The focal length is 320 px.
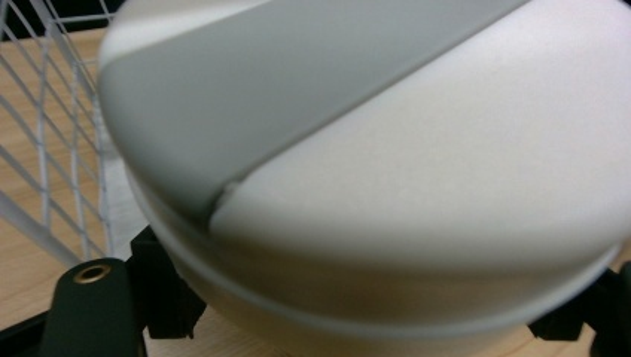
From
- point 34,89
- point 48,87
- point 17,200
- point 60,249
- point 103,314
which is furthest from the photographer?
point 34,89

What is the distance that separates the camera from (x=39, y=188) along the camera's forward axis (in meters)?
0.104

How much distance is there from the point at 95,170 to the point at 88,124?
0.045 metres

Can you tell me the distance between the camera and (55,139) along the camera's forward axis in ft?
0.680

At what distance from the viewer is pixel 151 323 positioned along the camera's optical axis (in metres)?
0.075

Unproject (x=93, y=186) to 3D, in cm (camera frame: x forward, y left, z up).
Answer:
(18.4, 12.7, -0.5)

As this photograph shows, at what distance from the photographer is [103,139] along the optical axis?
0.189 metres

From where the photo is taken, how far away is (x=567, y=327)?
7.5cm

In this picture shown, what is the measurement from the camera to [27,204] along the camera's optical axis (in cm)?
17.5

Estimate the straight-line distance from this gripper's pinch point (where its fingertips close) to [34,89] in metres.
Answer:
0.263

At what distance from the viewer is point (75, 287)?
0.201ft

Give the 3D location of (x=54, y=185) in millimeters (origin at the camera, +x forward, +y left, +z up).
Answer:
(184, 149, -4)

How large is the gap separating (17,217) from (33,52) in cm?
26.6

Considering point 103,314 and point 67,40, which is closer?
point 103,314

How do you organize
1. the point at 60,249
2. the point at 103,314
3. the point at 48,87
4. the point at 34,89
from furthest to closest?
the point at 34,89 → the point at 48,87 → the point at 60,249 → the point at 103,314

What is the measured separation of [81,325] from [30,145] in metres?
0.211

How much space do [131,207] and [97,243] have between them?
2.6 centimetres

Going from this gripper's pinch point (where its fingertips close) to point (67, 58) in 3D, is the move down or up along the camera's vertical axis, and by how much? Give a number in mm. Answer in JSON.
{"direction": "up", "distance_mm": 80}

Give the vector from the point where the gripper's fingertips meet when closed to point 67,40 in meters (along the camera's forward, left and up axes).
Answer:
(0.083, 0.161, 0.090)

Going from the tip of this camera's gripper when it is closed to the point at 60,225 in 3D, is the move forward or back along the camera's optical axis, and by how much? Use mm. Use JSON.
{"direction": "forward", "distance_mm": 55}

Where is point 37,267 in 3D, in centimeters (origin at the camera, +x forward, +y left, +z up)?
(15.3, 13.2, -4.3)

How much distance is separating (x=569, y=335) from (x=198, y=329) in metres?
0.131

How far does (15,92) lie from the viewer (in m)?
0.235

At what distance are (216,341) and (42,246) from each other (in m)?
0.076

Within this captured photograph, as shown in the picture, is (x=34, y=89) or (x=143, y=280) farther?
(x=34, y=89)

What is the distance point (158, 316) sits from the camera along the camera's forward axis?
7.5 cm

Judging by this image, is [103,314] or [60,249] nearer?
[103,314]
